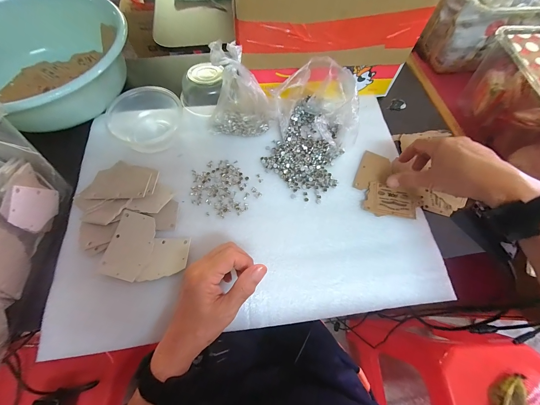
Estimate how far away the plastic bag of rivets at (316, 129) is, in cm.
36.8
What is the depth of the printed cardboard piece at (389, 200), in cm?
35.8
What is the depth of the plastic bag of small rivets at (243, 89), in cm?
36.8
